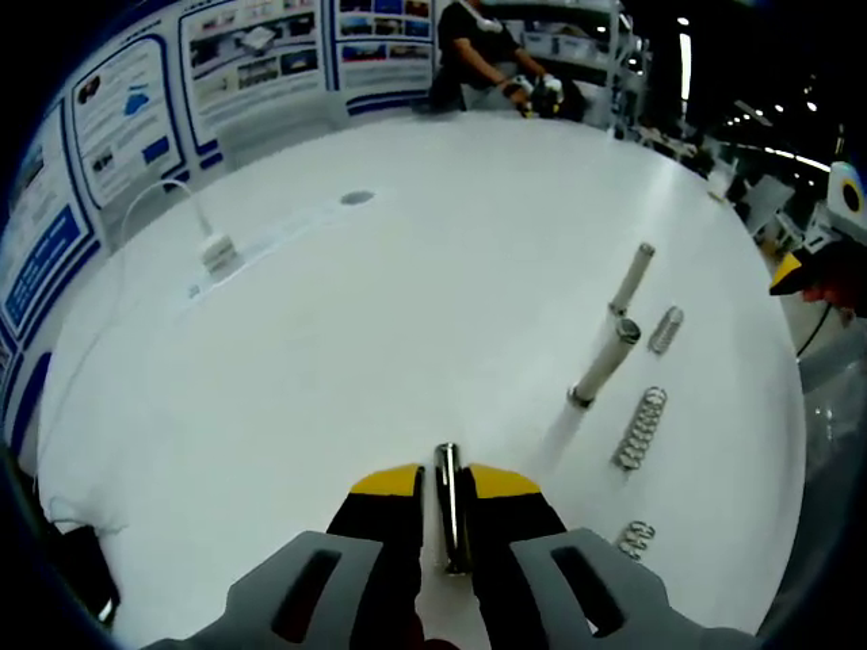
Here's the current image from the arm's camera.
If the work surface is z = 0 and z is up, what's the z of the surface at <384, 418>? 0.0 cm.
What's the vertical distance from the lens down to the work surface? 13.3 cm.
